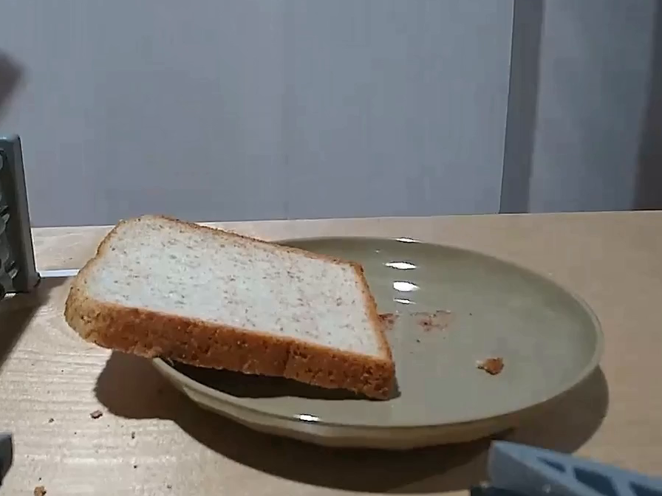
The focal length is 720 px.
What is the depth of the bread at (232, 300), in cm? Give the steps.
Physical span ≈ 12.9 cm
Edges: (80, 271), (382, 330)
Apparent span = sqrt((382 - 80)^2 + (330 - 271)^2) = 308 px
Distance = focal length * physical span / apparent span = 720 * 12.9 / 308 = 30.2 cm
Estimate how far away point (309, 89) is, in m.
1.608
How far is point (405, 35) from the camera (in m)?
1.578
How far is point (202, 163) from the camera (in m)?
1.827
